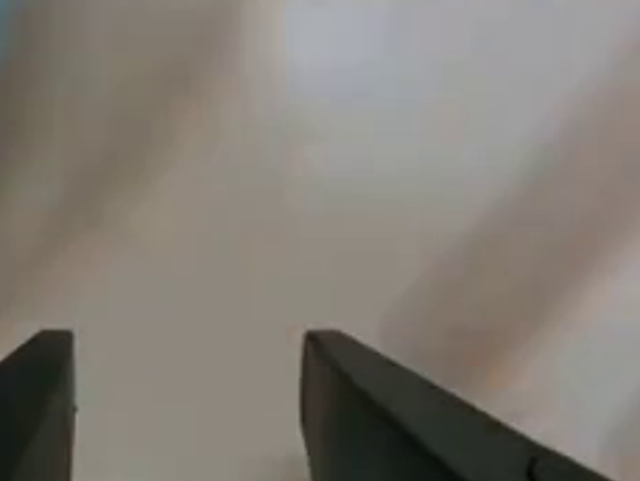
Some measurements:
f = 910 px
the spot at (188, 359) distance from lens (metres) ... 0.147
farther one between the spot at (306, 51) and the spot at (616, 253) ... spot at (616, 253)
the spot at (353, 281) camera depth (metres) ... 0.152
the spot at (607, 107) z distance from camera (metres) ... 0.159
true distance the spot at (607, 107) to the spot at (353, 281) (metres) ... 0.050
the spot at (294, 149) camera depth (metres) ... 0.145
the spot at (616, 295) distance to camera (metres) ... 0.166
